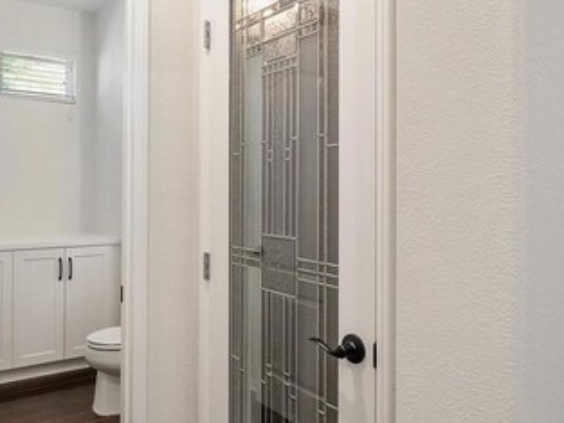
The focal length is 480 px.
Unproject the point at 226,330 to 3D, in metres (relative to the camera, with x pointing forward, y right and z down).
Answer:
(1.74, -0.21, 0.43)

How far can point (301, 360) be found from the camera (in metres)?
1.49

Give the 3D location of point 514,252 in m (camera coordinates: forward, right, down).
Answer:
(0.93, 0.40, 0.07)

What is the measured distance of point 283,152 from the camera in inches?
59.4

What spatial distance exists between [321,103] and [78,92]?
10.3ft

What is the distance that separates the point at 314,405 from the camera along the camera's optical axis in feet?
4.73

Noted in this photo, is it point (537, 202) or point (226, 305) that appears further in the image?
point (226, 305)

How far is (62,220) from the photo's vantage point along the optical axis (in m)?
3.75

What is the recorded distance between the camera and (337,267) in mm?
1340

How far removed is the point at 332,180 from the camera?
1.36 m

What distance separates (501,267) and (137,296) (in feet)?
4.04

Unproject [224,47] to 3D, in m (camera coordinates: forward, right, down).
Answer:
(1.69, -0.22, -0.59)

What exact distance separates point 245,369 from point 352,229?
715 millimetres

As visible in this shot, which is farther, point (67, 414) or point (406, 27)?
point (67, 414)

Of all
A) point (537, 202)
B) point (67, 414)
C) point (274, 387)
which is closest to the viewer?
point (537, 202)

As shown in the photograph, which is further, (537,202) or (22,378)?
(22,378)

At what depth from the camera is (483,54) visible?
0.95 meters

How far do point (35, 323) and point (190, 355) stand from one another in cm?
190

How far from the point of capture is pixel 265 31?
1551 millimetres

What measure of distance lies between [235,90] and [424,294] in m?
0.97

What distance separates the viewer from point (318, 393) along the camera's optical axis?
143 cm

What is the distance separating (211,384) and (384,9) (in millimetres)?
1402

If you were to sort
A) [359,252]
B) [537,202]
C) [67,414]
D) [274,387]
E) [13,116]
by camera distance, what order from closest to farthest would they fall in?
[537,202]
[359,252]
[274,387]
[67,414]
[13,116]
